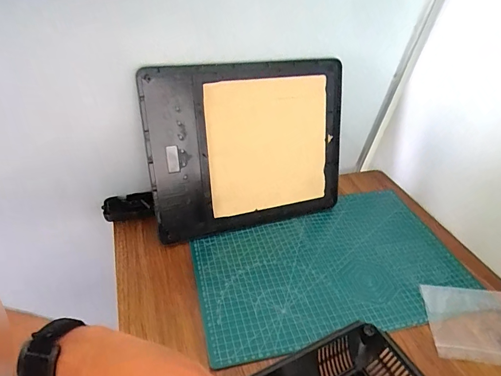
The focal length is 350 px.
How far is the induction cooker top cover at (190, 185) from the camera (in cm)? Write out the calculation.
Opposite edges: (145, 150), (339, 150)
True size ~ 33.0 cm
Size in pixels = 339 - 145 = 194 px
Depth = focal length * true size / size in pixels = 350 * 33.0 / 194 = 59.5 cm
